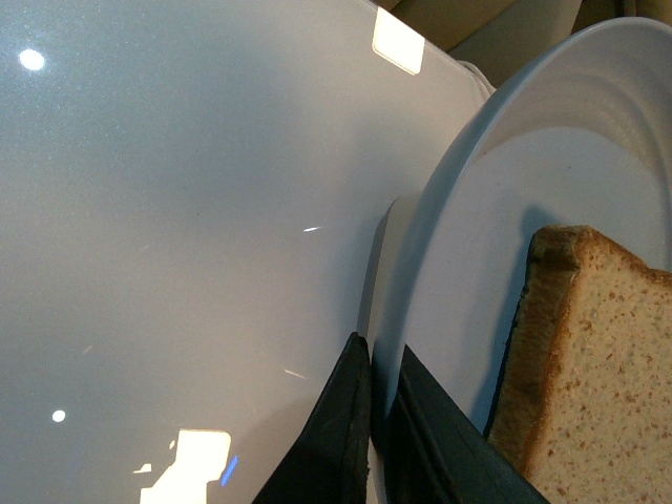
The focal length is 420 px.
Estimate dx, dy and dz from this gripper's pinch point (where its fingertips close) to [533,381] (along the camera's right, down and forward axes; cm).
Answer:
(5.1, 1.6, 2.4)

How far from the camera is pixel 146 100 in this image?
1.183 feet

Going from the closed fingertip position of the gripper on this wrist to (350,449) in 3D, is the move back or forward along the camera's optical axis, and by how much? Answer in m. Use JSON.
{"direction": "back", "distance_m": 0.035}

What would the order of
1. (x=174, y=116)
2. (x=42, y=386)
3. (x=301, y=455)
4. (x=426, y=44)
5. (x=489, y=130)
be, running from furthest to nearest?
(x=426, y=44) > (x=174, y=116) > (x=42, y=386) > (x=489, y=130) > (x=301, y=455)

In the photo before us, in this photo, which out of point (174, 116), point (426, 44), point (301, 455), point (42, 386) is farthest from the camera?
point (426, 44)

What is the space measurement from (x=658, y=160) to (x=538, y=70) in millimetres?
113

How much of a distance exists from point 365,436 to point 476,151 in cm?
5.9

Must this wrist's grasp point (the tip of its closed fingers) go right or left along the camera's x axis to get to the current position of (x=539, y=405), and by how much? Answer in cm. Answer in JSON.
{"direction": "right", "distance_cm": 5.1}

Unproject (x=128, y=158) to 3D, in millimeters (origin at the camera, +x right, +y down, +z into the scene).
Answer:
(-174, -84, 350)

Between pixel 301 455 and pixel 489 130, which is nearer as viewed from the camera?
pixel 301 455

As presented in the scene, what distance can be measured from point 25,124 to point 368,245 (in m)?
0.326

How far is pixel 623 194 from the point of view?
0.529 ft

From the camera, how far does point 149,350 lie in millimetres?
347

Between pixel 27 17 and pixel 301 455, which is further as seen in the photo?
pixel 27 17

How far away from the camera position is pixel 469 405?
126mm

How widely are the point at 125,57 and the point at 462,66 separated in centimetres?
44.4

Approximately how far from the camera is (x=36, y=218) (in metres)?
0.311

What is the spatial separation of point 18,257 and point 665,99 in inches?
15.21

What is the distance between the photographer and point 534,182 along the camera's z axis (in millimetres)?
135

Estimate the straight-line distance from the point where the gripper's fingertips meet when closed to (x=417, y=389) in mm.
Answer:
24

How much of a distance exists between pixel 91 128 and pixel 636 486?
402 mm

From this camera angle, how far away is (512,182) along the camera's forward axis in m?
0.129

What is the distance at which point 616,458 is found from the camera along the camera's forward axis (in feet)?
0.449

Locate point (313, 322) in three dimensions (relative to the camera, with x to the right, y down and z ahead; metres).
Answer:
(-0.023, 0.066, 0.429)

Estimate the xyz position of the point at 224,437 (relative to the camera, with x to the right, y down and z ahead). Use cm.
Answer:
(-10.0, 16.1, 37.4)

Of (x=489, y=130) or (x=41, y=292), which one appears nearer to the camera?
(x=489, y=130)

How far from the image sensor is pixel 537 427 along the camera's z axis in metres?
0.122
